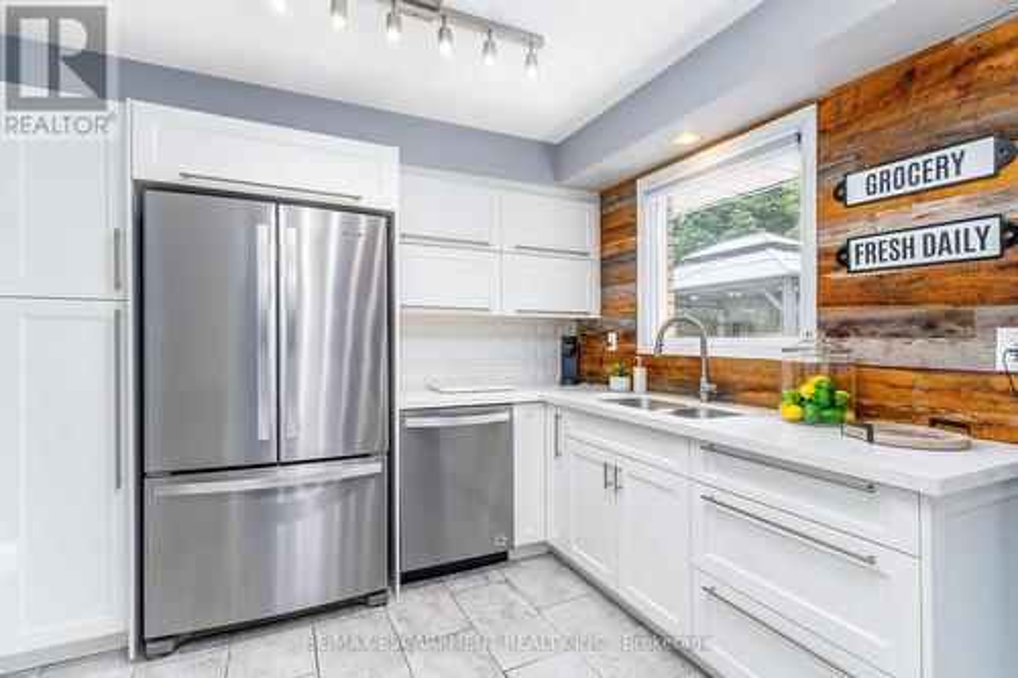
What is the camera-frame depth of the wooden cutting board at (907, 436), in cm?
147.8
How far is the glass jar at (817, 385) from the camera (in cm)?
188.0
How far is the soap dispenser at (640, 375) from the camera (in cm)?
287.1
